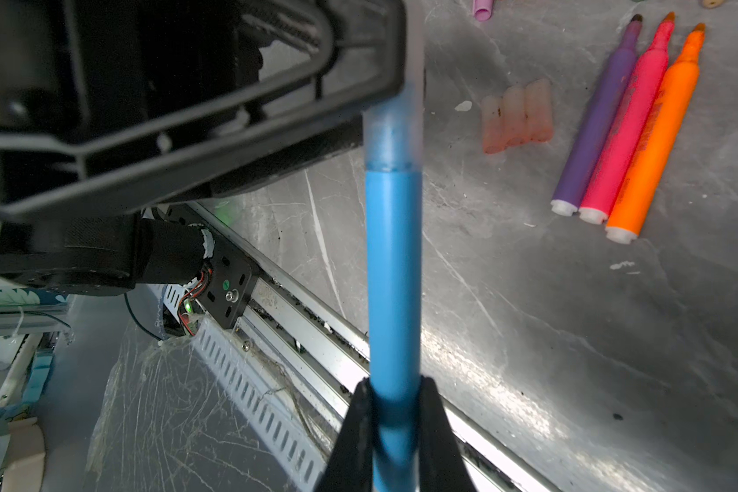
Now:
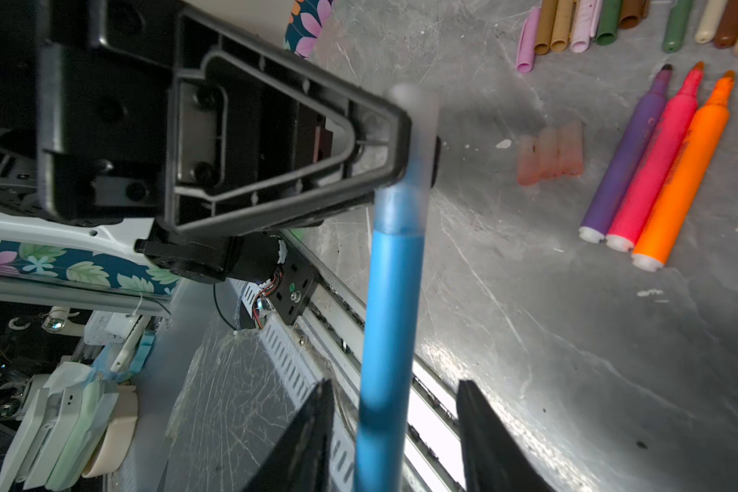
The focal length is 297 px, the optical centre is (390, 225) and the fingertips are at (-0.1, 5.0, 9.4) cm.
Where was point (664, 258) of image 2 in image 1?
[638, 229]
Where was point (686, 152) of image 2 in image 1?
[659, 113]
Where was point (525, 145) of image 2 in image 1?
[489, 107]
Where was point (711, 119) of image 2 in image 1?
[683, 77]
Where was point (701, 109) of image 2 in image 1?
[673, 66]
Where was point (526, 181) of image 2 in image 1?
[491, 148]
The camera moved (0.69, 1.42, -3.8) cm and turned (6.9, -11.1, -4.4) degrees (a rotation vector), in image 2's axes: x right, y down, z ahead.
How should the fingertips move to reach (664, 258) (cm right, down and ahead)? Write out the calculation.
In image 1: (638, 229)
Lens distortion: small
Without the rotation = (638, 229) rotated by (-6.9, 11.1, 4.4) degrees = (758, 296)
Parallax in x = 758 - 664 = 94 px
Pixels from centre = 758 - 390 = 368 px
Depth = (focal length * move right - pixels from centre * move ahead) / parallax = (297 * 0.69 - 368 * (-3.8)) / 94 = (204.93 - (-1398.4)) / 94 = 1603.33 / 94 = 17.1 cm
Right of the camera = (x - centre x) * depth / focal length = (664 - 390) * 17.1 / 297 = 15.8 cm
Down from the camera = (y - centre y) * depth / focal length = (258 - 225) * 17.1 / 297 = 1.9 cm
From the fingertips = (right, down, depth) - fingertips = (15.8, 1.9, 17.1) - (-0.1, 5.0, 9.4) = (15.9, -3.1, 7.7) cm
Would the fingertips close on that exact spot? no
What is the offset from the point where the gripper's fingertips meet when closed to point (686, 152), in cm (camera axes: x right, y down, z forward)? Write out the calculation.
In image 1: (659, 113)
Lens distortion: small
Without the rotation = (659, 113) rotated by (-6.9, 11.1, 4.4) degrees = (782, 158)
Parallax in x = 782 - 686 = 96 px
Pixels from centre = 782 - 390 = 392 px
Depth = (focal length * move right - pixels from centre * move ahead) / parallax = (297 * 0.69 - 392 * (-3.8)) / 96 = (204.93 - (-1489.6)) / 96 = 1694.53 / 96 = 17.7 cm
Right of the camera ~ 17.7 cm
Down from the camera ~ -4.1 cm
From the fingertips = (right, down, depth) - fingertips = (17.7, -4.1, 17.7) - (-0.1, 5.0, 9.4) = (17.8, -9.1, 8.3) cm
Would the fingertips close on that exact spot? no
